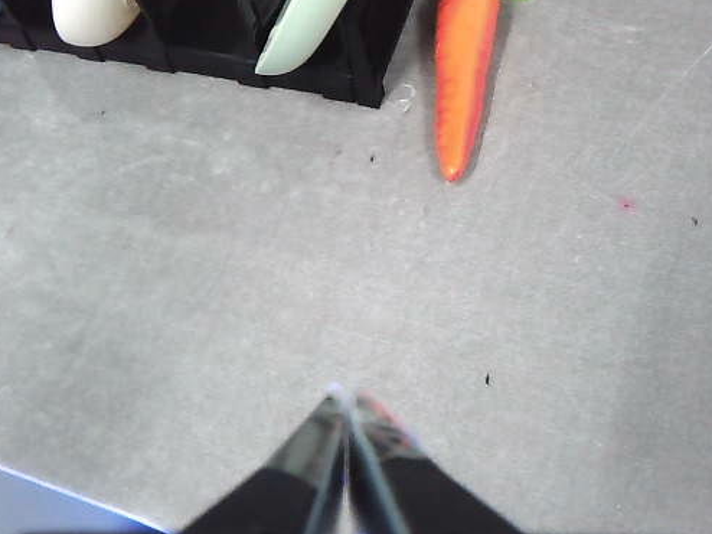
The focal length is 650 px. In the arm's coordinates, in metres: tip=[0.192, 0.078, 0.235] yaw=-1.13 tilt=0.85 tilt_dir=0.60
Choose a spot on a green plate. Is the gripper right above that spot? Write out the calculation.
Green plate: pixel (313, 3)
Going straight down, the gripper lands at: (417, 528)
Error right in the picture ≈ -0.038 m
Error up in the picture ≈ 0.249 m
Picture right, in the arm's axes = (cos(yaw), sin(yaw)) = (cos(-1.13), sin(-1.13)) = (0.427, -0.904)
Picture up, in the arm's axes = (-sin(yaw), cos(yaw)) = (0.904, 0.427)
Move = error right × picture right + error up × picture up = -0.038 × (0.427, -0.904) + 0.249 × (0.904, 0.427) = (0.209, 0.141) m
New position = tip + move = (0.192, 0.078) + (0.209, 0.141) = (0.401, 0.219) m
Length of the move = √(0.209² + 0.141²) = 0.252 m
Lined up (within 0.02 m)? 0.252 ≥ 0.02, so no
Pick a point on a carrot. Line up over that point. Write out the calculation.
Carrot: pixel (463, 77)
Going straight down, the gripper lands at: (417, 528)
Error right in the picture ≈ 0.040 m
Error up in the picture ≈ 0.261 m
Picture right, in the arm's axes = (cos(yaw), sin(yaw)) = (cos(-1.13), sin(-1.13)) = (0.427, -0.904)
Picture up, in the arm's axes = (-sin(yaw), cos(yaw)) = (0.904, 0.427)
Move = error right × picture right + error up × picture up = 0.040 × (0.427, -0.904) + 0.261 × (0.904, 0.427) = (0.253, 0.075) m
New position = tip + move = (0.192, 0.078) + (0.253, 0.075) = (0.445, 0.153) m
Length of the move = √(0.253² + 0.075²) = 0.264 m
Already lined up (within 0.02 m)? 0.264 ≥ 0.02, so no
